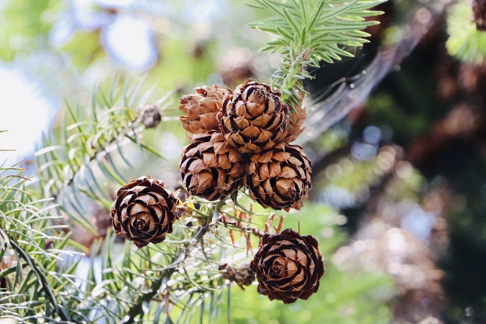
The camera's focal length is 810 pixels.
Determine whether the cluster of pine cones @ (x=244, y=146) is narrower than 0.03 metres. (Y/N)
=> N.
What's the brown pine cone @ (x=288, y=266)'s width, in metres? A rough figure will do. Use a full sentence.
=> The brown pine cone @ (x=288, y=266) is approximately 0.03 metres in width.
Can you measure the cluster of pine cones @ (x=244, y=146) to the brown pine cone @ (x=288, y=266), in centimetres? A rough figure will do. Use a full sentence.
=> In the real scene, the cluster of pine cones @ (x=244, y=146) and the brown pine cone @ (x=288, y=266) are separated by 6 centimetres, point to point.
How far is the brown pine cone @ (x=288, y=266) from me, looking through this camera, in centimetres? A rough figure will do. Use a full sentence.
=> The distance from the camera to the brown pine cone @ (x=288, y=266) is 35 centimetres.
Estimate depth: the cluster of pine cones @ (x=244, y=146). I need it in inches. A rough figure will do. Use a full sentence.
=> The camera sees the cluster of pine cones @ (x=244, y=146) at a depth of 14 inches.
